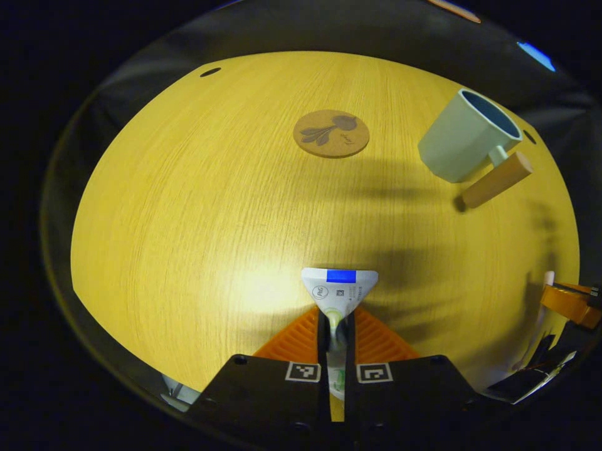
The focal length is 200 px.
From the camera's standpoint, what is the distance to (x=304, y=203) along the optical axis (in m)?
0.175

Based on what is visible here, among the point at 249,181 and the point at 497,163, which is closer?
the point at 497,163

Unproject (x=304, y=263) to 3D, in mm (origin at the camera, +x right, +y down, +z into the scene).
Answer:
(2, 34, 158)

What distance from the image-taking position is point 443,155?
0.501 feet

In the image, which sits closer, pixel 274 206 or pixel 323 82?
pixel 274 206

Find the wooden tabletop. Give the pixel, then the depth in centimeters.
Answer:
(202, 207), 18.0 centimeters

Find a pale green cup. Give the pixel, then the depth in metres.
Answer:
(465, 138), 0.115 metres

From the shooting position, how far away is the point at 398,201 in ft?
0.563

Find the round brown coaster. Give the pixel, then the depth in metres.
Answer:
[331, 133], 0.198 metres

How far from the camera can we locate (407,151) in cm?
19.1

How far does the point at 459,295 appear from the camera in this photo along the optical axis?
135 mm

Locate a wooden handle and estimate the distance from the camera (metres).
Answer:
(496, 180), 0.097 metres

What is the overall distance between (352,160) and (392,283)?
139 mm

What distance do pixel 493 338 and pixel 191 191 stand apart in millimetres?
382

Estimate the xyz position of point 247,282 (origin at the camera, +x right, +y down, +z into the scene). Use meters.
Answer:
(-0.046, 0.052, 0.155)

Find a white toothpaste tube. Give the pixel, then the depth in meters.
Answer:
(340, 291), 0.121 meters

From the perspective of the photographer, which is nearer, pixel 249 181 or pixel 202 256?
pixel 202 256

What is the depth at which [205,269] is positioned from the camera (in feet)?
0.528

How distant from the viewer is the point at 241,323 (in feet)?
0.477

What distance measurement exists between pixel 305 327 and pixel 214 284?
9.2 cm

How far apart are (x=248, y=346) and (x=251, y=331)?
1.7 centimetres

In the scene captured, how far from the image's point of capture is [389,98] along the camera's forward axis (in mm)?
227
